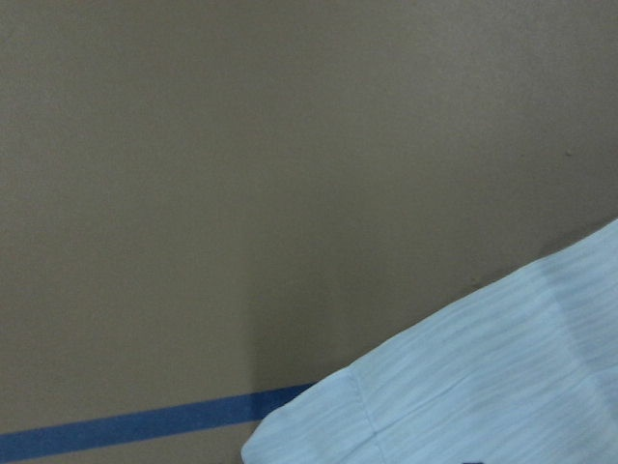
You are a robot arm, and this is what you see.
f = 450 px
Calculate the distance from the spot at pixel (431, 53) to the spot at pixel (220, 20). Give it in cm. About 9.1 cm
I'd like the distance from the camera to the spot at pixel (586, 403). Give it in cm. About 17.3 cm
How much distance separates the camera from the spot at pixel (582, 276)? Give it in cm. About 18.1 cm
Compute the norm of the vector from the spot at pixel (216, 72) to the spot at pixel (582, 276). Give it in cm. About 17.1 cm
depth from camera for the spot at pixel (220, 20)
Give it in cm. About 19.1 cm
Find the depth of the spot at pixel (216, 72). Give it in cm. About 18.7 cm
Distance of the spot at pixel (477, 150) relative to the spot at pixel (586, 403)? Give it in cm. About 10.8 cm
How far does the spot at pixel (477, 150) lie from the point of view of this shot? Give it in cm. About 18.9 cm
